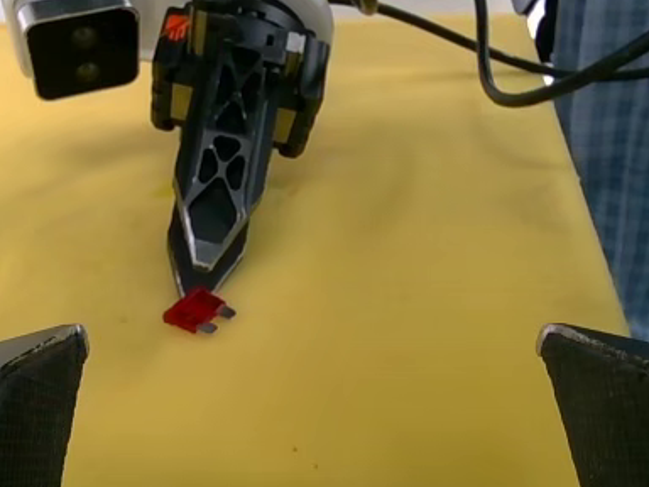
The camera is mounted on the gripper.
Query: How wide is the red fuse where the fingers would close on it, in m?
Result: 0.016
Query: At what distance from the camera does the red fuse appear, in m?
Result: 0.220
